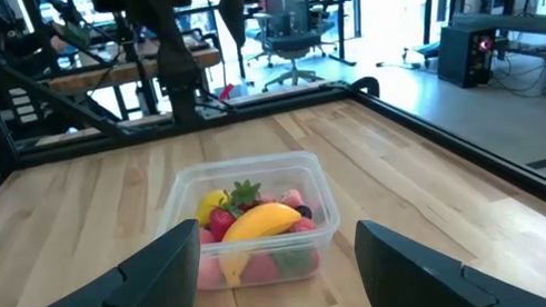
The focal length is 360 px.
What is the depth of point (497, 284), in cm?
6.8
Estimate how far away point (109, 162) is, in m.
0.685
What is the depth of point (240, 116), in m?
0.783
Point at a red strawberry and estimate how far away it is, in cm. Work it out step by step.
Pixel: (221, 217)
Edge pixels: (211, 233), (226, 211)
Apparent size = √((226 − 211)² + (233 − 211)²) = 27 px
True size ≈ 2.9 cm
Distance = focal length × true size / apparent size = 360 × 2.9 / 27 = 38.7 cm
